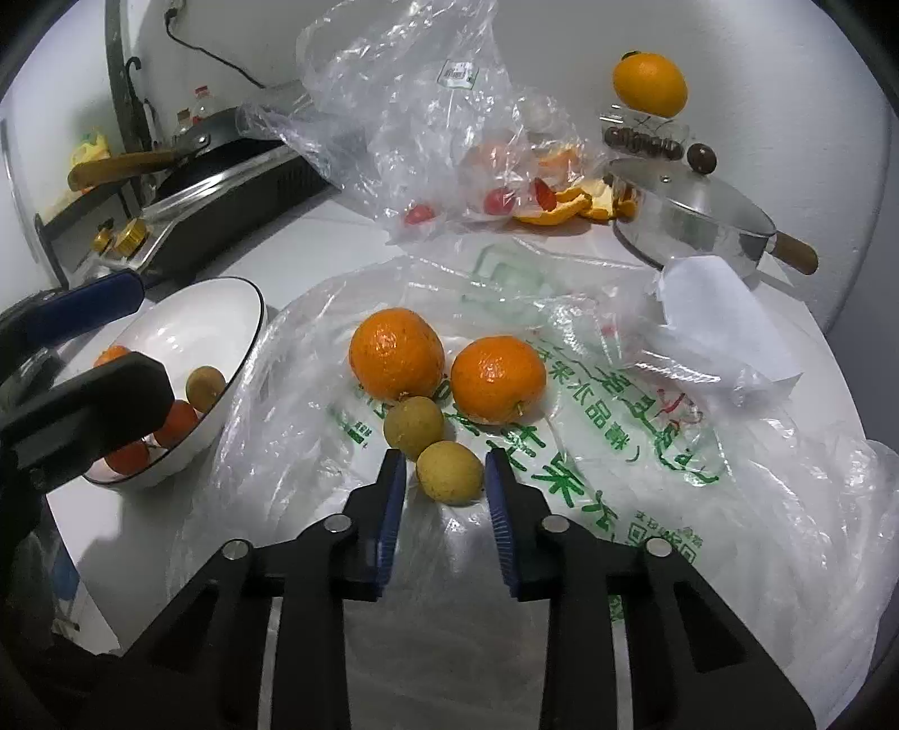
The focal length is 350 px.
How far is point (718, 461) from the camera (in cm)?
11.6
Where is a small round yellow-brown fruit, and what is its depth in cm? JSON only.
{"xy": [450, 472], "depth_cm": 12.1}
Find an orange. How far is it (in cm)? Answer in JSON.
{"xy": [394, 348], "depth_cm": 13.9}
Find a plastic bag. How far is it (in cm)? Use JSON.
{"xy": [644, 442], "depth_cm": 13.4}
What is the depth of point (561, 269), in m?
0.135
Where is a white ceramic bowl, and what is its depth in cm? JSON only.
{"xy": [210, 323], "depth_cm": 21.6}
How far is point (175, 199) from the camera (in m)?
0.272
